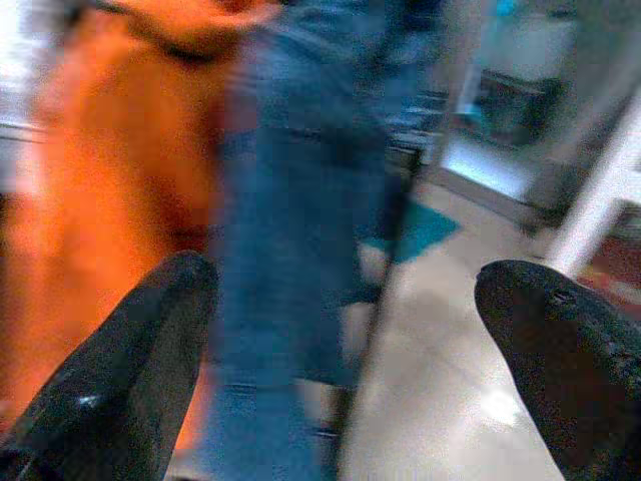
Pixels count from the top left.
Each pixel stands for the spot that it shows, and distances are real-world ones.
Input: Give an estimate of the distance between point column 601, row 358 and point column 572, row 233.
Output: 1025 millimetres
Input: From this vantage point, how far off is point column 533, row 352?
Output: 80 millimetres
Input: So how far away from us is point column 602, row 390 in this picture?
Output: 63 millimetres
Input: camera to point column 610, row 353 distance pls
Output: 62 millimetres
